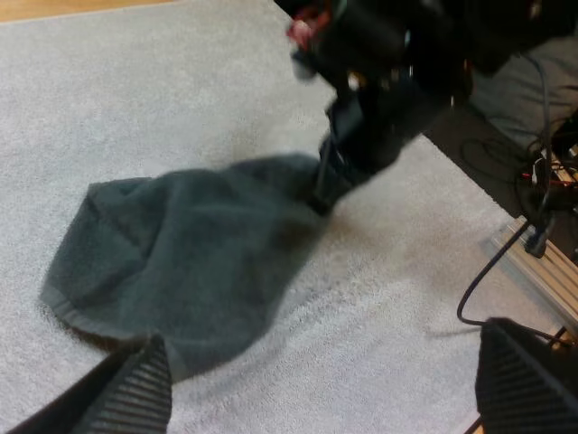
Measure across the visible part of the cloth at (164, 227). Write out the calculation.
Physical size: about 20.1 cm
Endpoints: (90, 189), (284, 289)
Size in the image = sqrt((284 - 90)^2 + (289 - 189)^2) = 218 px
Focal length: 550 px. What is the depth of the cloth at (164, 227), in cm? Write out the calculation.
Depth = focal length * physical size / size in the image = 550 * 20.1 / 218 = 50.7 cm
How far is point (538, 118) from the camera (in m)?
1.23
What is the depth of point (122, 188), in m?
0.52
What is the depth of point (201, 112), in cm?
64.9
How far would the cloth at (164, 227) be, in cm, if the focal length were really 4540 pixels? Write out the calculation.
Depth = focal length * physical size / size in the image = 4540 * 20.1 / 218 = 418.6 cm
